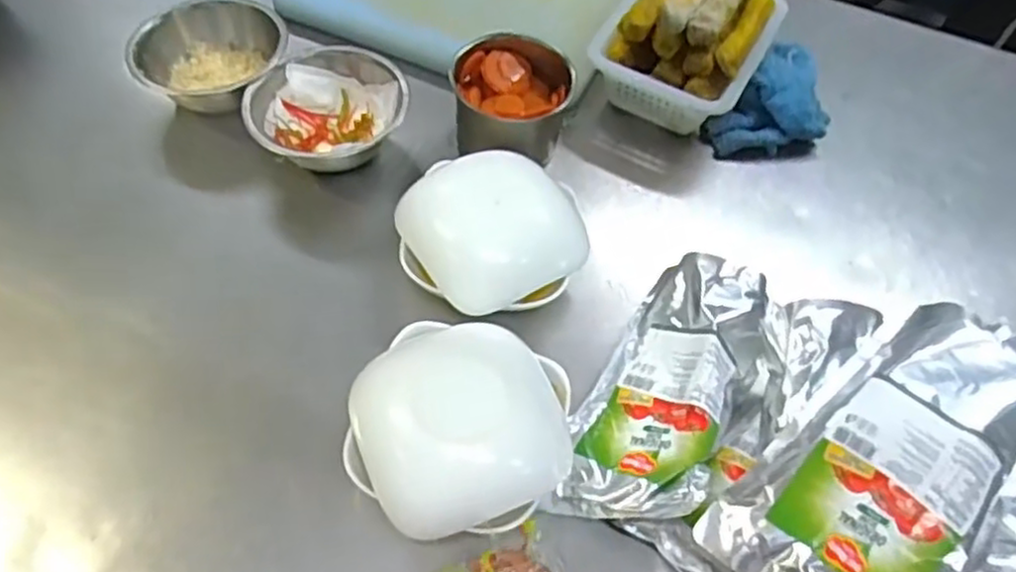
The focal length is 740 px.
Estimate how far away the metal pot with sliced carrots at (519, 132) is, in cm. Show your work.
Opposite edges: (514, 33), (514, 152)
True size ~ 12.0 cm
Size in the image = 152 - 33 = 119 px
Distance from the camera = focal length * true size / size in the image = 740 * 12.0 / 119 = 74.6 cm
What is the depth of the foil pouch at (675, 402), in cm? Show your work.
Opposite edges: (756, 271), (603, 519)
True size ~ 23.2 cm
Size in the image = sqrt((756 - 603)**2 + (519 - 271)**2) = 291 px
Distance from the camera = focal length * true size / size in the image = 740 * 23.2 / 291 = 59.0 cm
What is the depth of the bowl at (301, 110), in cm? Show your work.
Opposite edges: (240, 106), (408, 106)
True size ~ 16.6 cm
Size in the image = 408 - 240 = 168 px
Distance from the camera = focal length * true size / size in the image = 740 * 16.6 / 168 = 73.1 cm
